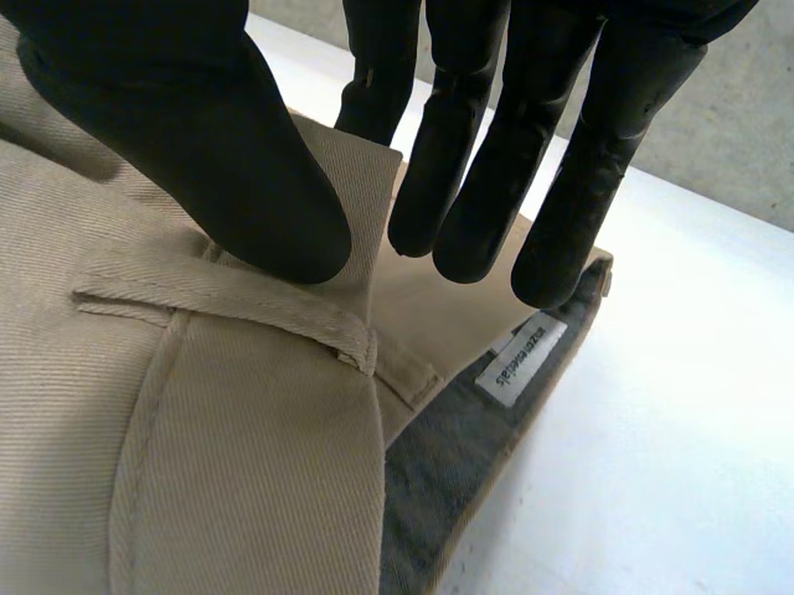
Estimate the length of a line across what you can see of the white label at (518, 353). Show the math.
Actual size ≈ 1.7 cm
Edge pixels: (507, 345), (538, 367)
Size in pixels = √((538 − 507)² + (367 − 345)²) = 38 px
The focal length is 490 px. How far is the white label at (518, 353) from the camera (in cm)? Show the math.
Distance = focal length × actual size / size in pixels = 490 × 1.7 / 38 = 21.9 cm
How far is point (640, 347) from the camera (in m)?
0.255
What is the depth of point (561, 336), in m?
0.239
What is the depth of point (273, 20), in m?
0.725
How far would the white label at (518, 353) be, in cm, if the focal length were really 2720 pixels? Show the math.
Distance = focal length × actual size / size in pixels = 2720 × 1.7 / 38 = 121.7 cm
